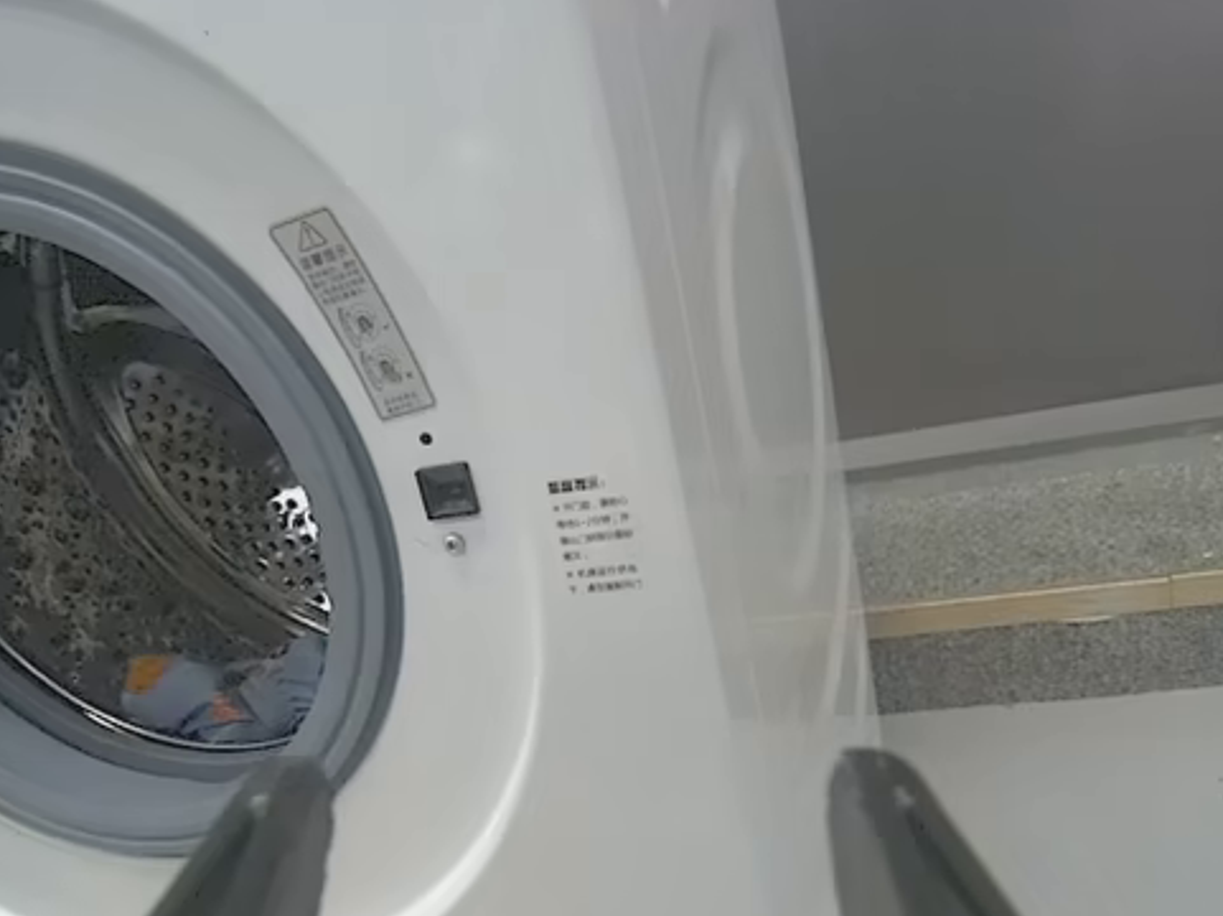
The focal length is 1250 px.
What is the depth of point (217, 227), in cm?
48.5
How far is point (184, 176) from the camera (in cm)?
47.9
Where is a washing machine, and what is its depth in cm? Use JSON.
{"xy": [52, 120], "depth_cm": 48.4}
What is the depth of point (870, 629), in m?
1.14
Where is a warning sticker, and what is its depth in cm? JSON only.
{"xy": [314, 240], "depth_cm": 47.5}
